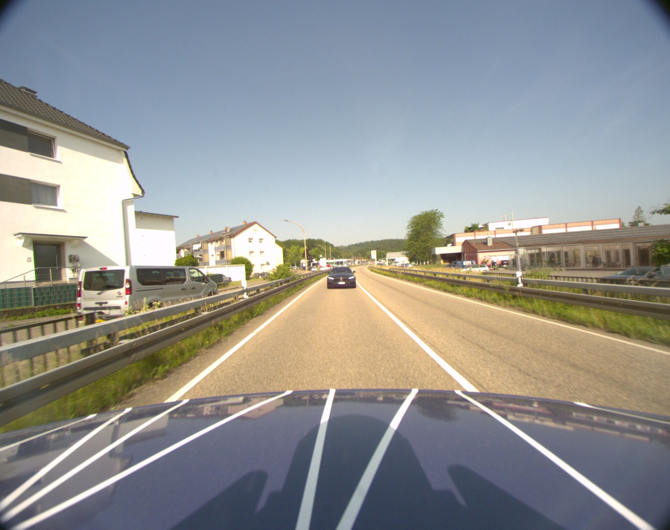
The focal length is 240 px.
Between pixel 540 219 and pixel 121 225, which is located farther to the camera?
pixel 540 219

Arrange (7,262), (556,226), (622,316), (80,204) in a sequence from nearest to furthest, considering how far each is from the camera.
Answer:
(622,316) → (7,262) → (80,204) → (556,226)

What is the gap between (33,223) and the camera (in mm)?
12871

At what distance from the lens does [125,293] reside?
707 centimetres

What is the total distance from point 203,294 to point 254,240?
40.2 metres

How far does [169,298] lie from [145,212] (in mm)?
33514

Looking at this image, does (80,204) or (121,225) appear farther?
(121,225)

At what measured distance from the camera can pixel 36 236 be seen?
40.7 feet

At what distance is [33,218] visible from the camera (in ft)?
42.3

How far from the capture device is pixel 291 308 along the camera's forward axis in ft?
32.1

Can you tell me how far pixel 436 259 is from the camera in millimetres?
57834

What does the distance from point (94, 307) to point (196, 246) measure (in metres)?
51.5

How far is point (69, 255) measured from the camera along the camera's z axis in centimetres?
1412

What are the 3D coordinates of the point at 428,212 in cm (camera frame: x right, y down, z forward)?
(2547, -1428, 6737)

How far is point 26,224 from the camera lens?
12.6 metres

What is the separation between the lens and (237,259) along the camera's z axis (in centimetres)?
4039

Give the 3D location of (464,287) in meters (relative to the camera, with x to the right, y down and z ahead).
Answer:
(6.04, 1.06, 11.46)

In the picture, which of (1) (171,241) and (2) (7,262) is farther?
(1) (171,241)

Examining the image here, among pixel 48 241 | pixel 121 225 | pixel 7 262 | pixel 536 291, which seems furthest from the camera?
pixel 121 225

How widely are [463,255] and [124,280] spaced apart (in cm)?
6138

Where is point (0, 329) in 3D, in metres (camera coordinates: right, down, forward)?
(-12.01, 2.33, 8.62)

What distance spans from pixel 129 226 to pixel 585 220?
8830cm

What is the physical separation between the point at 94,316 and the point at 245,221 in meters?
47.5
